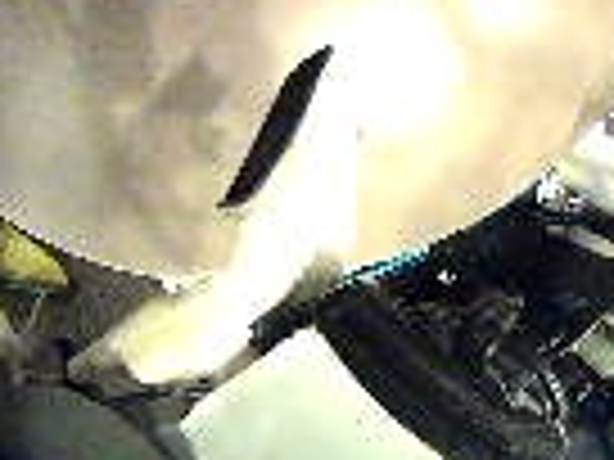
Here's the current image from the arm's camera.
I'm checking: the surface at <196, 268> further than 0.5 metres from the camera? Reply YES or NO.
NO

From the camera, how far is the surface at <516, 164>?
28.0 centimetres

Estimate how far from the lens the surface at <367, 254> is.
29.6 centimetres

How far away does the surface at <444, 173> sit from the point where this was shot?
25.1 centimetres

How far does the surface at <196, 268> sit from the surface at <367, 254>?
12.7 centimetres

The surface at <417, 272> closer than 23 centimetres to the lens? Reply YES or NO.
NO

